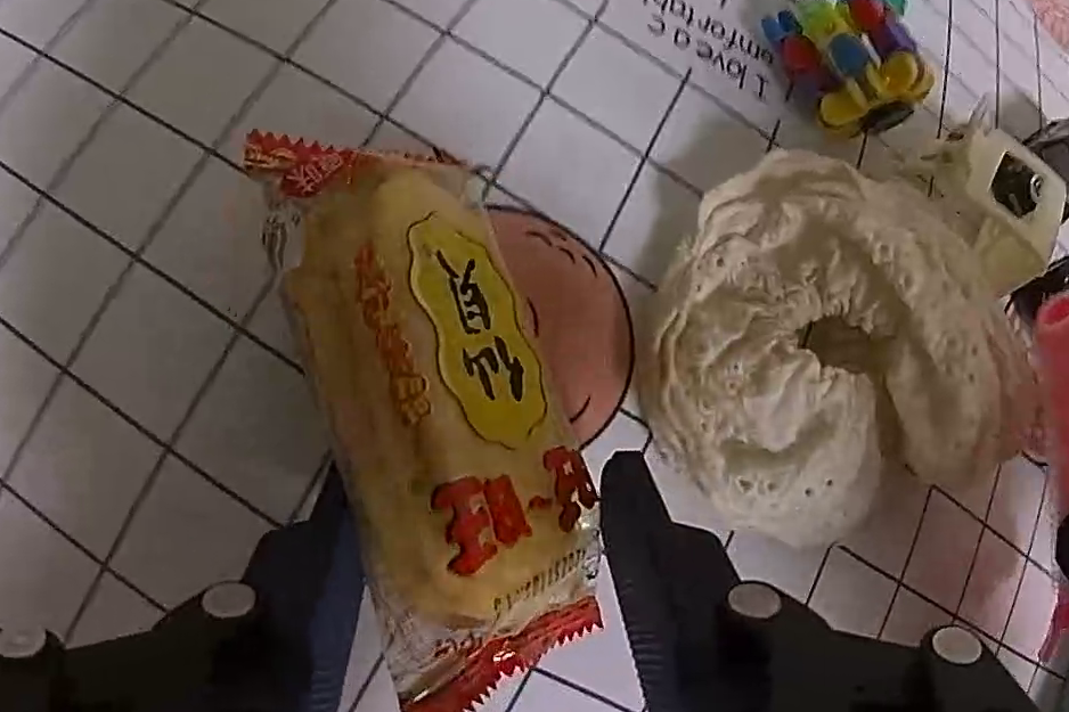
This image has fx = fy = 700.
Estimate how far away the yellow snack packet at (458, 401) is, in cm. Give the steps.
True span ≈ 3.6 cm
Edges: (332, 437), (552, 375)
Apparent span = √((552 − 332)² + (437 − 375)²) = 229 px
Distance = focal length × true span ÷ apparent span = 700 × 3.6 ÷ 229 = 11.0 cm
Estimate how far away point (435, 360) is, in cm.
10.3
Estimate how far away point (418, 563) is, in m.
0.097
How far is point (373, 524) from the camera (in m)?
0.102
